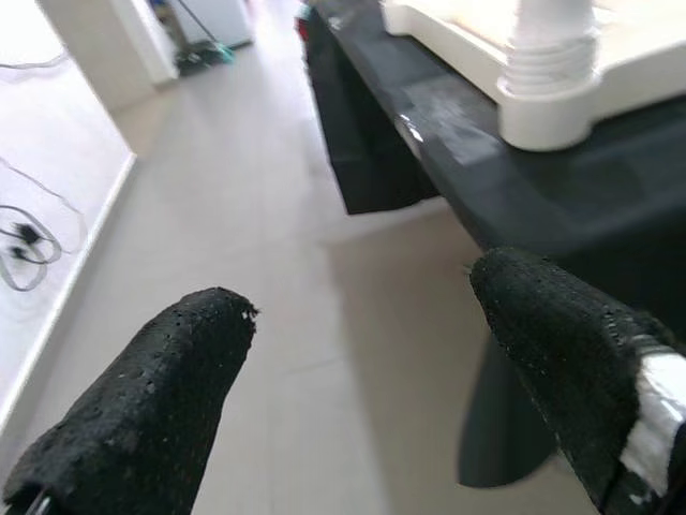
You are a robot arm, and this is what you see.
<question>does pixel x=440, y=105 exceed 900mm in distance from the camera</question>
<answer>No.</answer>
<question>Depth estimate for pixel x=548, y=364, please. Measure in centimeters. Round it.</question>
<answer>8cm, roughly.</answer>
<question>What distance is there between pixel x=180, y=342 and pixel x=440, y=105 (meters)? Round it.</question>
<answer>It comes to 0.34m.</answer>
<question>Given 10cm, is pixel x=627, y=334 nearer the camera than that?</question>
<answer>Yes.</answer>
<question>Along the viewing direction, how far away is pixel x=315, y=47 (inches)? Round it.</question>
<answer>It's roughly 34in from the lens.</answer>
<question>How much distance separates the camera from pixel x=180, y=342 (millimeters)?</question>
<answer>Around 75mm.</answer>
